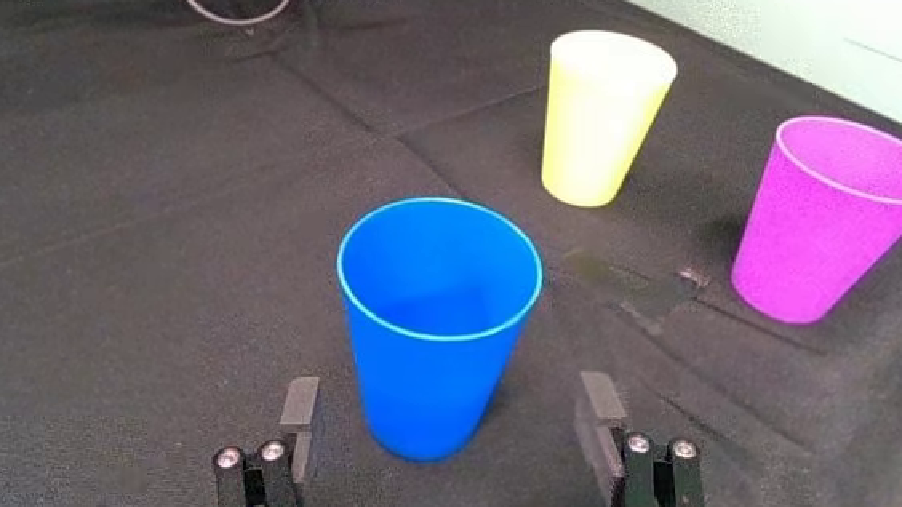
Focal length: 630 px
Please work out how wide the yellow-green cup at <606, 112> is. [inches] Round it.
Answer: Roughly 2 in.
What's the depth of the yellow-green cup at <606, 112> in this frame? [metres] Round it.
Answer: It's roughly 0.31 m from the lens.
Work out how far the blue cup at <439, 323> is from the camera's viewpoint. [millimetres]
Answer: Depth: 251 mm.
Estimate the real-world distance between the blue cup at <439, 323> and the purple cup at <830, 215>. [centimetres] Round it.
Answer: The distance is about 16 cm.
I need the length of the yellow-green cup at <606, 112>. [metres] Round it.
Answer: It's 0.10 m long.
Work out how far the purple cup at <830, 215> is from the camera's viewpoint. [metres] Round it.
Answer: 0.25 m or so.
